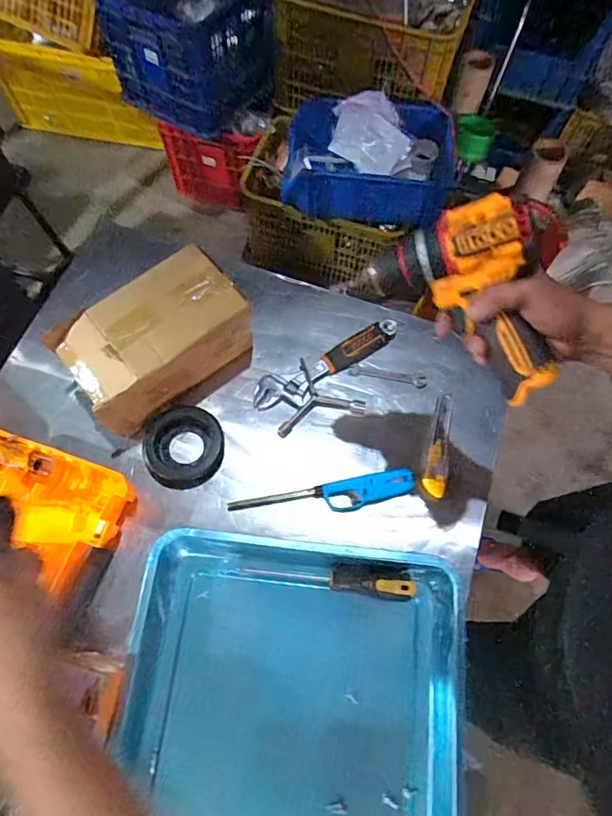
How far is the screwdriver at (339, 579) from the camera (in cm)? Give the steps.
Edges: (247, 574), (416, 584)
Physical span across the line of sight ~ 21.9 cm
Apparent span = sqrt((416 - 247)**2 + (584 - 574)**2) = 169 px
Focal length ~ 490 px
Distance = focal length * physical span / apparent span = 490 * 21.9 / 169 = 63.5 cm
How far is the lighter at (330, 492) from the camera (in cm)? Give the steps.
Edges: (229, 511), (414, 472)
Physical span across the line of sight ~ 26.1 cm
Apparent span = sqrt((414 - 229)**2 + (511 - 472)**2) = 189 px
Distance = focal length * physical span / apparent span = 490 * 26.1 / 189 = 67.7 cm
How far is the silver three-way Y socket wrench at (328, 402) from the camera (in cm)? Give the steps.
Edges: (278, 435), (365, 403)
Physical span across the line of sight ~ 13.8 cm
Apparent span = sqrt((365 - 278)**2 + (435 - 403)**2) = 93 px
Distance = focal length * physical span / apparent span = 490 * 13.8 / 93 = 72.7 cm
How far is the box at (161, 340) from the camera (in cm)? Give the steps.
Edges: (80, 389), (235, 286)
Physical span across the line of sight ~ 26.0 cm
Apparent span = sqrt((235 - 80)**2 + (389 - 286)**2) = 186 px
Distance = focal length * physical span / apparent span = 490 * 26.0 / 186 = 68.5 cm
